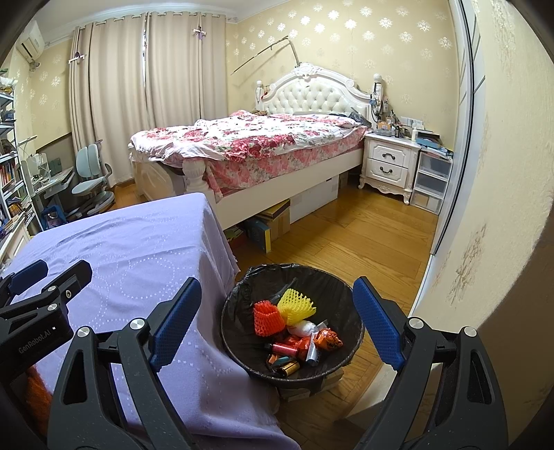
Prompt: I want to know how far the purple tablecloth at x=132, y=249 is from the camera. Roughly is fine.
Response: 0.34 m

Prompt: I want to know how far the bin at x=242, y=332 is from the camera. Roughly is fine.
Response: 0.38 m

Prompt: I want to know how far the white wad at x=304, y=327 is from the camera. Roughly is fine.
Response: 0.40 m

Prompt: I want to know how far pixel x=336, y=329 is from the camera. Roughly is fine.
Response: 0.37 m

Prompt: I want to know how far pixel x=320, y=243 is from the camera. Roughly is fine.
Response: 1.30 m

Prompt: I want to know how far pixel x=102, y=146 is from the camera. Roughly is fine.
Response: 1.96 m

